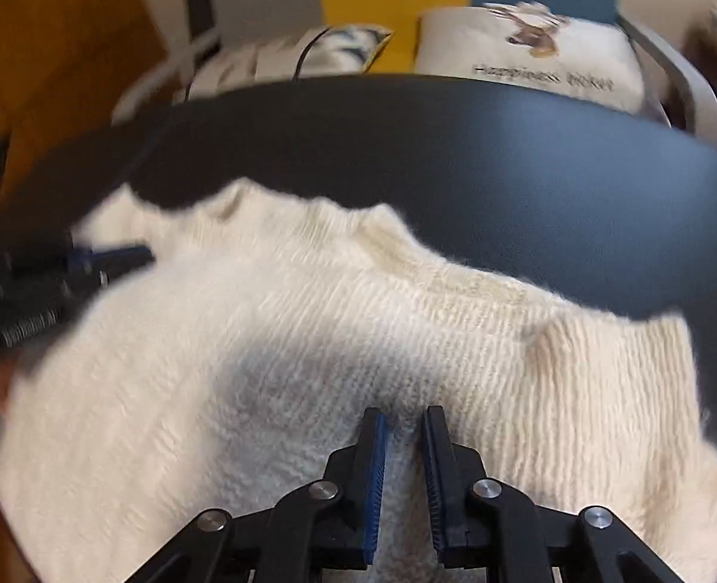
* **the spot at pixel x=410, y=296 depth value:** 0.18m.
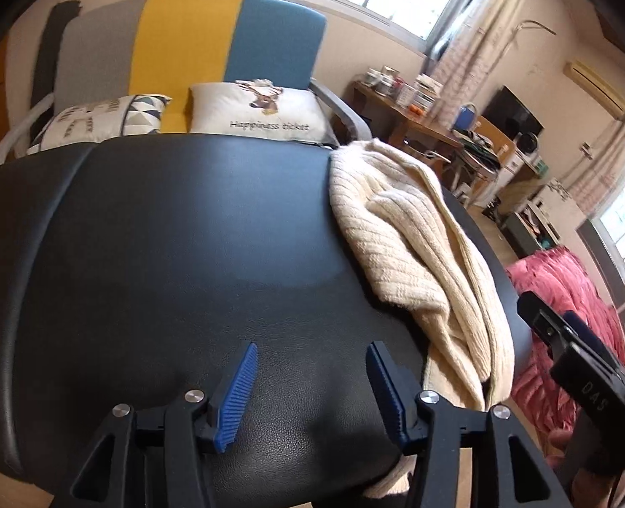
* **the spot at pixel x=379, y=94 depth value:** 1.32m.
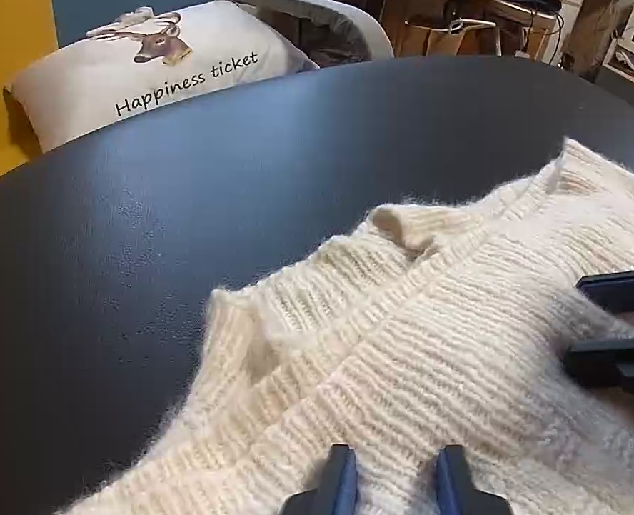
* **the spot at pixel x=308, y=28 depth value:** 0.88m.
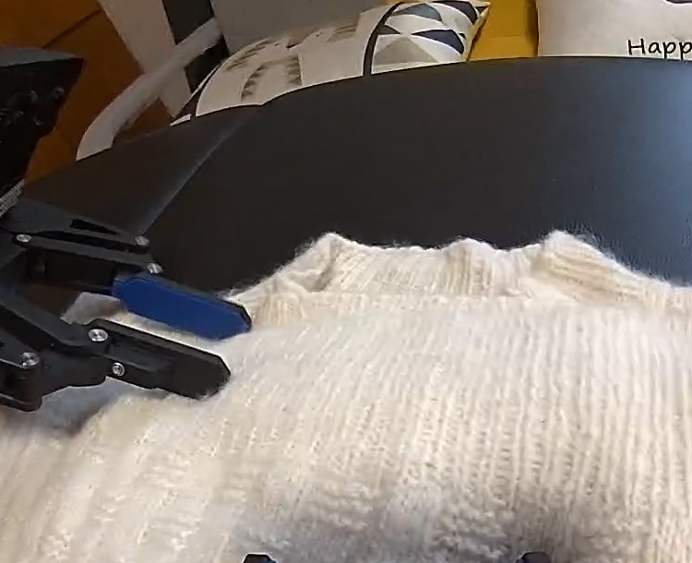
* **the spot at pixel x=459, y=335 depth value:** 0.18m.
